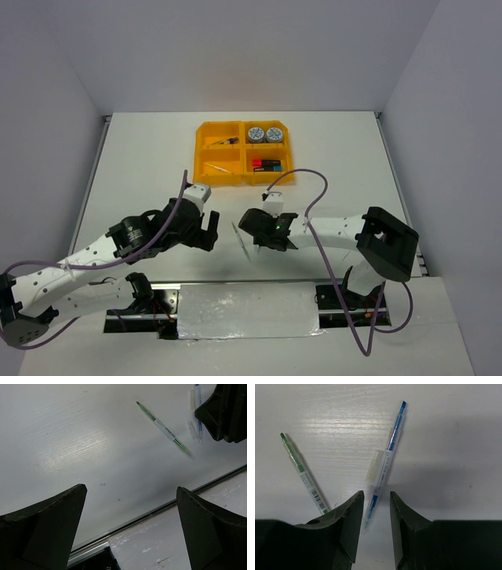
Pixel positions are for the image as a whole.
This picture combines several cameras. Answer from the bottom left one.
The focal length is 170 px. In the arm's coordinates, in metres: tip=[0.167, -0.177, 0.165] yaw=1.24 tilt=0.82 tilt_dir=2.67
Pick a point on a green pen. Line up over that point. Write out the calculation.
Green pen: at (165, 430)
Going straight down, the gripper lands at: (120, 473)
Offset right in the image ~ 0.079 m
Offset up in the image ~ 0.078 m
Image right, in the arm's axes = (cos(yaw), sin(yaw)) = (cos(1.24), sin(1.24)) = (0.325, 0.946)
Image up, in the arm's axes = (-sin(yaw), cos(yaw)) = (-0.946, 0.325)
Move = offset right * image right + offset up * image up = 0.079 * (0.325, 0.946) + 0.078 * (-0.946, 0.325) = (-0.048, 0.100) m
Target = tip + move = (0.167, -0.177) + (-0.048, 0.100) = (0.119, -0.077) m
Length of the move = sqrt((-0.048)**2 + 0.100**2) = 0.111 m
Lined up already (within 0.02 m)? 0.111 >= 0.02, so no
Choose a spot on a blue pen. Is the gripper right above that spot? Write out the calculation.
Blue pen: at (197, 392)
Going straight down, the gripper lands at: (120, 473)
Offset right in the image ~ 0.137 m
Offset up in the image ~ 0.148 m
Image right, in the arm's axes = (cos(yaw), sin(yaw)) = (cos(1.24), sin(1.24)) = (0.325, 0.946)
Image up, in the arm's axes = (-sin(yaw), cos(yaw)) = (-0.946, 0.325)
Move = offset right * image right + offset up * image up = 0.137 * (0.325, 0.946) + 0.148 * (-0.946, 0.325) = (-0.095, 0.178) m
Target = tip + move = (0.167, -0.177) + (-0.095, 0.178) = (0.072, 0.001) m
Length of the move = sqrt((-0.095)**2 + 0.178**2) = 0.202 m
Lined up (within 0.02 m)? 0.202 >= 0.02, so no
